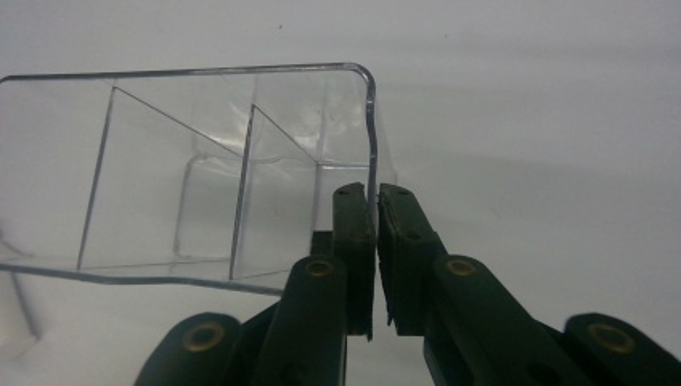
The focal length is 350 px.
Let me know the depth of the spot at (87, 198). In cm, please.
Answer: Its depth is about 23.1 centimetres.
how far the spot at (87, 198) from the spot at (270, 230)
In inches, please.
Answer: ~5.4 inches
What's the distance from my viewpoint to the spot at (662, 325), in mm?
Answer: About 147 millimetres from the camera.
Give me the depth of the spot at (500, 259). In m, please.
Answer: 0.165 metres or so.
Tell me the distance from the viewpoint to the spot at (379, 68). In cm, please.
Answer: 19.4 centimetres or so.
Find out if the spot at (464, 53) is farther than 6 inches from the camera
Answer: Yes
